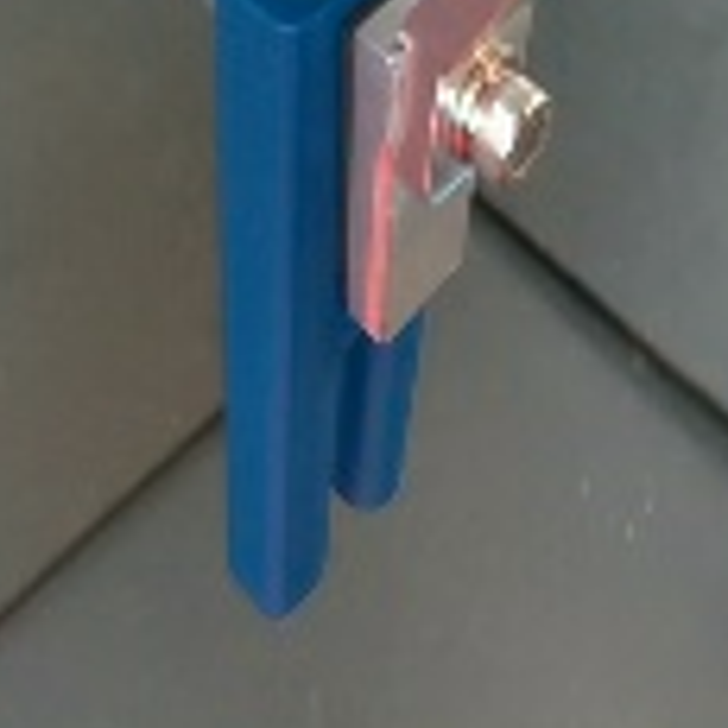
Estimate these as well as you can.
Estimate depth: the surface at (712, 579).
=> 36.2 centimetres
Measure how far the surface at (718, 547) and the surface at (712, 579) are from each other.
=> 1.1 centimetres
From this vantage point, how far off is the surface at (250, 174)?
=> 13.0 centimetres
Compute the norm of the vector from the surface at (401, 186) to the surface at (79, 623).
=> 24.8 centimetres
